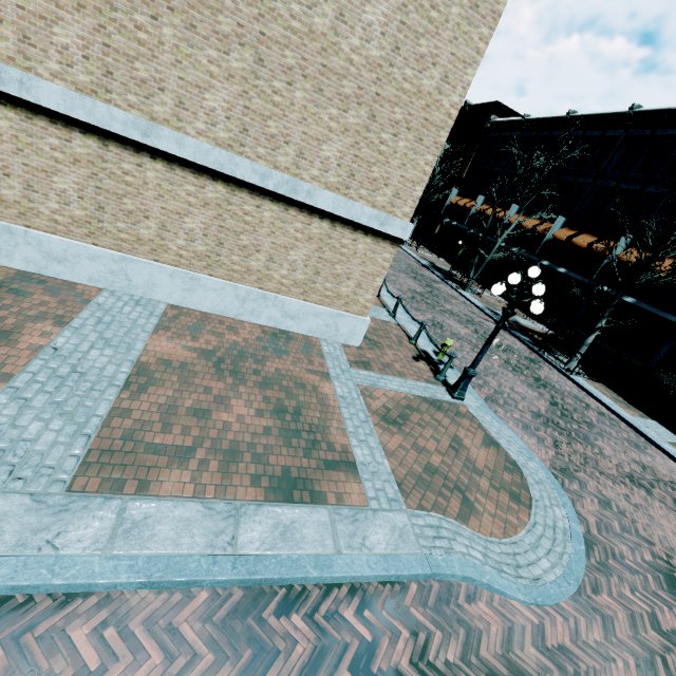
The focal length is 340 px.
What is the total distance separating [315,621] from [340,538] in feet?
3.00

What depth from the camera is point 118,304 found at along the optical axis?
705 centimetres

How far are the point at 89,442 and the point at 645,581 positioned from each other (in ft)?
29.8

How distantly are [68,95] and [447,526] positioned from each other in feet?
30.8

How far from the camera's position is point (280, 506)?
4422mm

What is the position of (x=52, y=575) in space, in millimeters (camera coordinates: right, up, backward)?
(-2559, -2124, -3027)

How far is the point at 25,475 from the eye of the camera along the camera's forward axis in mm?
3652

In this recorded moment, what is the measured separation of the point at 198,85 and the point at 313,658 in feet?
27.9

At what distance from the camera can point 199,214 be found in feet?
23.5

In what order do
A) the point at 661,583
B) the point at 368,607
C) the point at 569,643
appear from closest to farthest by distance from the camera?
1. the point at 368,607
2. the point at 569,643
3. the point at 661,583

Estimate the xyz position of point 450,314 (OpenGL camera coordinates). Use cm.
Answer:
(569, 120, -1709)

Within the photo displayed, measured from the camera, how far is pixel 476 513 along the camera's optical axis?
5.73m

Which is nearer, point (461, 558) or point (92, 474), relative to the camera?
point (92, 474)

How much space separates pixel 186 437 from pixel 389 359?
5.99 meters

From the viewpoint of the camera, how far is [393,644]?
12.0 feet

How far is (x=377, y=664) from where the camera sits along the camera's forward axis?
11.3 ft

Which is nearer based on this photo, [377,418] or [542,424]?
[377,418]

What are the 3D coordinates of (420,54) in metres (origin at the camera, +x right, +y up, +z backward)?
(1.60, 5.48, -6.53)

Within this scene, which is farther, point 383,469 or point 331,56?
point 331,56

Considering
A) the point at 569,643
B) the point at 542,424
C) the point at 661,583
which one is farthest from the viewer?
the point at 542,424

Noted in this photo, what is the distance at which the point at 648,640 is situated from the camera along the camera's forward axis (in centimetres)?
485

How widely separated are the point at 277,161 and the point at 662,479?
519 inches

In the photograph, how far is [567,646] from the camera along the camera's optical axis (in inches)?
171
